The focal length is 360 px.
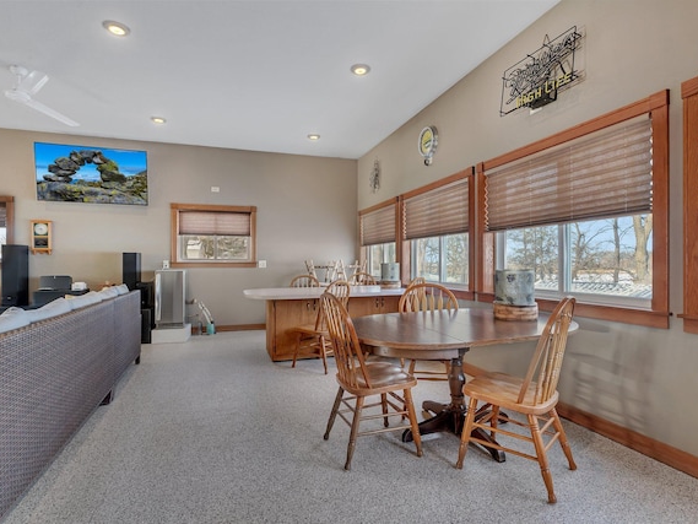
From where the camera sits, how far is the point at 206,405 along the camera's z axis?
2.78 meters

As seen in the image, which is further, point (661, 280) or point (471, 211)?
point (471, 211)

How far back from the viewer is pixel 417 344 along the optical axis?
1723mm

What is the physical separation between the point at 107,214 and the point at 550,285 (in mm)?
5789

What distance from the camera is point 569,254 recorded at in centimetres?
276

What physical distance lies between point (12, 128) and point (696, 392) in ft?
24.5

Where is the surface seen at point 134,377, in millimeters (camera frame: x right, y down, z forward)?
(-2078, 1113, 3428)

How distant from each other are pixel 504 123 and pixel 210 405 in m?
3.38

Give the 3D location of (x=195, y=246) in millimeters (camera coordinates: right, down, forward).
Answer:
(-2471, -257, 5729)

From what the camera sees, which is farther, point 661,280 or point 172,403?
point 172,403

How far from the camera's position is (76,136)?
5076 millimetres

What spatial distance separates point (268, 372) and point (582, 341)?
2.71m

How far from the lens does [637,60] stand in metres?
2.17

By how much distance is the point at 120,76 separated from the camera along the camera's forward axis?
3.50 m

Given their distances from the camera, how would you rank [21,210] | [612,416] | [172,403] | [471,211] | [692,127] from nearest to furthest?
[692,127] → [612,416] → [172,403] → [471,211] → [21,210]

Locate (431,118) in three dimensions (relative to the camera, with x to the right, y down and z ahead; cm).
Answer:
(95, -167, 423)

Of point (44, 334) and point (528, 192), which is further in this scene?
point (528, 192)

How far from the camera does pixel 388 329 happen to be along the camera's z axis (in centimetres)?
208

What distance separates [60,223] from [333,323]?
16.8 ft

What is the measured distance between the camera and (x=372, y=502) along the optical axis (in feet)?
5.46

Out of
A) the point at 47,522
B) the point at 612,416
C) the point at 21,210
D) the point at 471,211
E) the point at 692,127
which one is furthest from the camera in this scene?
the point at 21,210

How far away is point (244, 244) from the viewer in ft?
19.7

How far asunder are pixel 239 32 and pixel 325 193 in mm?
3547
